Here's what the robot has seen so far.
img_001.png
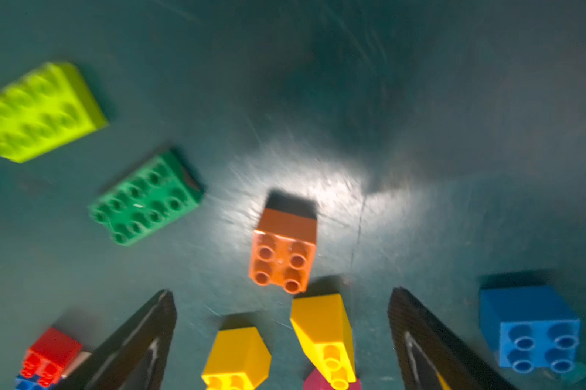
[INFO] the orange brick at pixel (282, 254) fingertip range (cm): 3.6
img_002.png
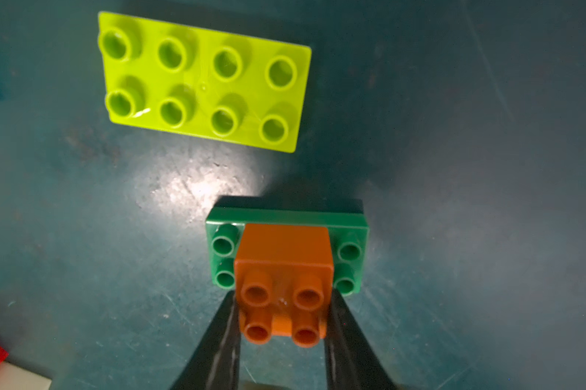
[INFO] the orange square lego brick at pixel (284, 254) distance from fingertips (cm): 2.8
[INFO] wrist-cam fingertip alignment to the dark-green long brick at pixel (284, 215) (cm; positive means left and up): (-0.3, 2.6)
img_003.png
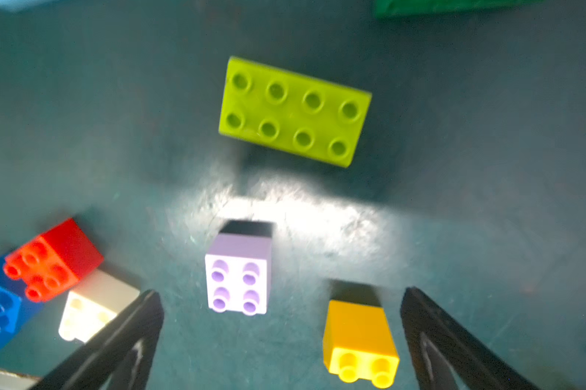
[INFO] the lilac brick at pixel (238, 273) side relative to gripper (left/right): left
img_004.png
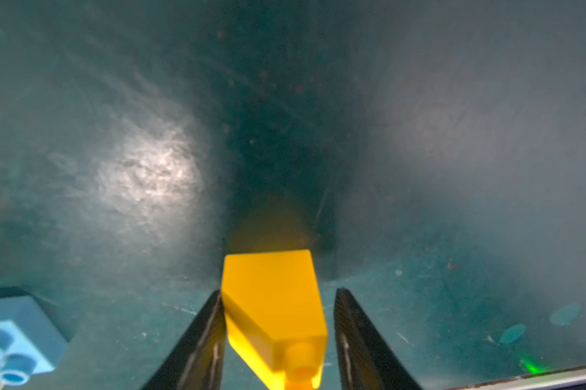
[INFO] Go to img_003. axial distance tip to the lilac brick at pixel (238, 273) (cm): 3.0
